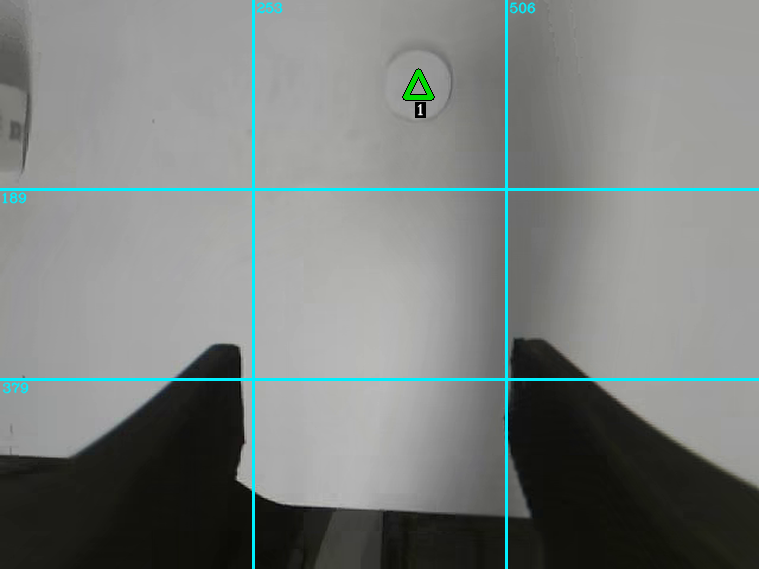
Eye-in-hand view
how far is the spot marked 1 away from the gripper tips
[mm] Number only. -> 251
